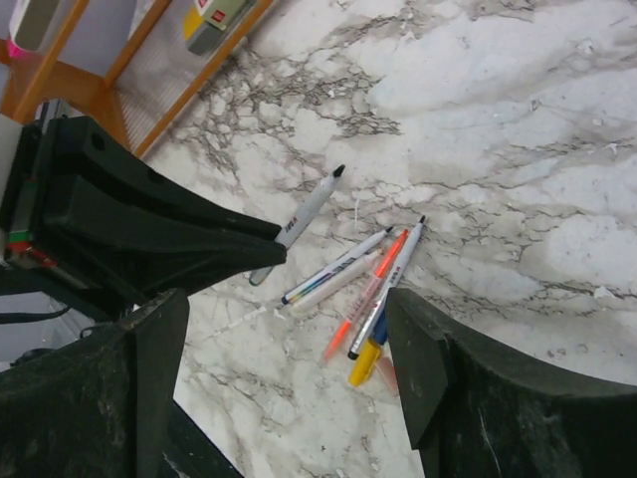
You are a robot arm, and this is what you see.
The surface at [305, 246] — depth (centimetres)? Around 42 centimetres
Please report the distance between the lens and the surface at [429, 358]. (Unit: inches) Around 4 inches
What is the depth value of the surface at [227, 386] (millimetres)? Around 472 millimetres
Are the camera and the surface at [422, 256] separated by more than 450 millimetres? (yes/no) No
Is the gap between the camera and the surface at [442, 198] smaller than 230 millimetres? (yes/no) No
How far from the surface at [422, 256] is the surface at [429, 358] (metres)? Around 0.25 metres
